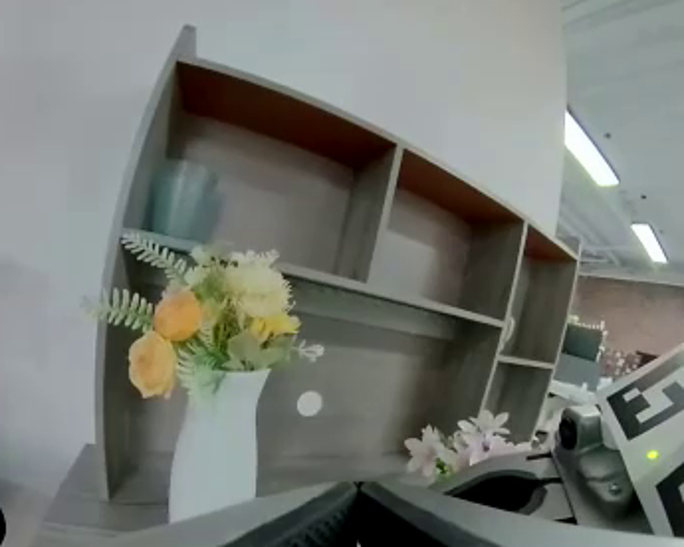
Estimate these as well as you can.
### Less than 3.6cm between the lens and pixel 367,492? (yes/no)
no

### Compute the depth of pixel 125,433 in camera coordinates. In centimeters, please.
35.1cm from the camera.

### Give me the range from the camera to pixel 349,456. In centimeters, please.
It's 53.0cm away.

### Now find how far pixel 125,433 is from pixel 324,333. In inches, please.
The distance is about 14.1in.

